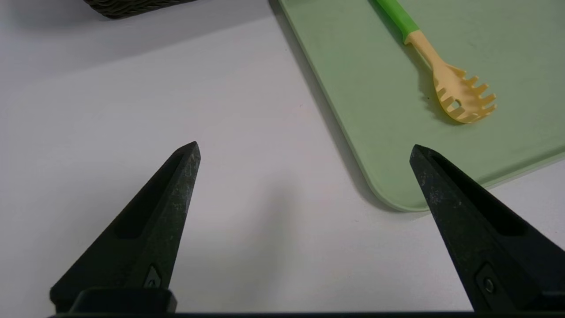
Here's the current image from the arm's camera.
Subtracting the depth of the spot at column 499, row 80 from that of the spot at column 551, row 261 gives -0.187 meters.
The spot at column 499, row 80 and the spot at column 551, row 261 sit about 0.249 meters from each other.
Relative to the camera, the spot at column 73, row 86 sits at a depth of 0.251 meters.
